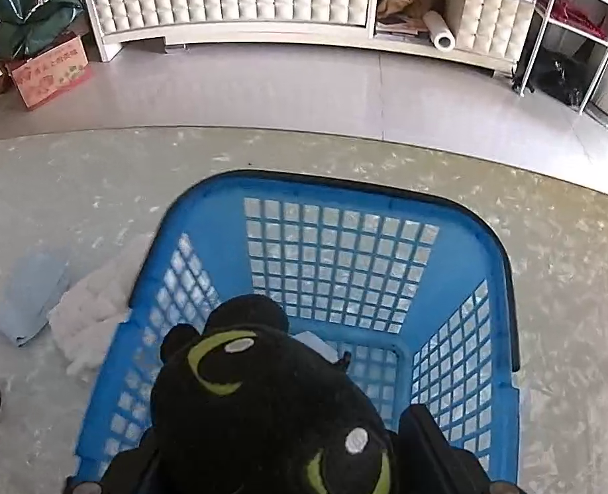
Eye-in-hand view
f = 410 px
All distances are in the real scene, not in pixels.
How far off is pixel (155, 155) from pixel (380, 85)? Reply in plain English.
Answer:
I'd say 108.7 centimetres.
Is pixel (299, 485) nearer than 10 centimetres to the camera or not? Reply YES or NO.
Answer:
YES
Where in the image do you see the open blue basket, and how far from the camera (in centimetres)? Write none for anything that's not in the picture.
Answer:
(499, 279), 17.4 centimetres
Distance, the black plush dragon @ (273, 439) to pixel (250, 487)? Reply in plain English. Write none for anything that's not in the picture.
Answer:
That's roughly 1.1 centimetres.
